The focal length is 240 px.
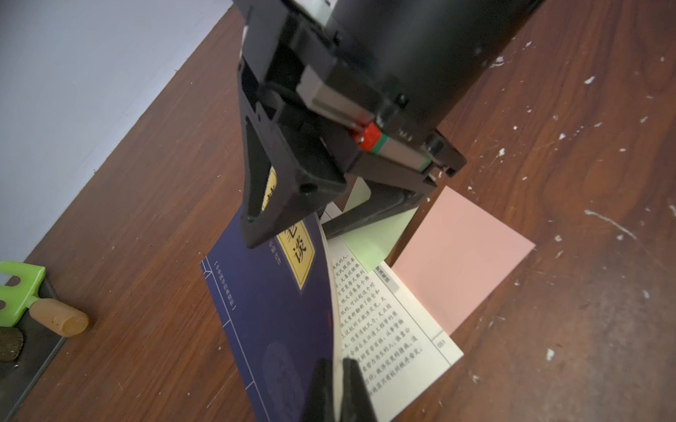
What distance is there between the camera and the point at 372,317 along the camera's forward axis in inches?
6.28

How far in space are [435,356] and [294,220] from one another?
113mm

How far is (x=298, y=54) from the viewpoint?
7.7 cm

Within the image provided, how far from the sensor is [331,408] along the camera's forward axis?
66 mm

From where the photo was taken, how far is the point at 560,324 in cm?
12.8

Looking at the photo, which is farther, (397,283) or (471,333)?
(397,283)

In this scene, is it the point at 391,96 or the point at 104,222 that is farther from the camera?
the point at 104,222

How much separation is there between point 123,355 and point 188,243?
10.8 centimetres

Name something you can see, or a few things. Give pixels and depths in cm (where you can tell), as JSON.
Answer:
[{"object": "dark blue book", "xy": [277, 311]}, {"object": "pink sticky note", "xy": [460, 255], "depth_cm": 15.7}, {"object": "pale green sticky note", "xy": [371, 240]}]

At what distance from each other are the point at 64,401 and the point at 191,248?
17.5 centimetres

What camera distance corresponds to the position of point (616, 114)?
0.526 ft

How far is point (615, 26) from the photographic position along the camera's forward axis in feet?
0.606

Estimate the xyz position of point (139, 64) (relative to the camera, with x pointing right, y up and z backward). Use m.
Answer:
(-0.350, 0.241, -0.432)

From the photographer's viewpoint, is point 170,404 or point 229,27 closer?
point 170,404

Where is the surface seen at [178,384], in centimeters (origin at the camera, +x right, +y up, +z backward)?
(-12.8, -13.0, -18.7)

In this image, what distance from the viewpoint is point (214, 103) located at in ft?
1.076

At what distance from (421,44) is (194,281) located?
9.55 inches

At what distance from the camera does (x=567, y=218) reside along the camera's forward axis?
0.479 ft
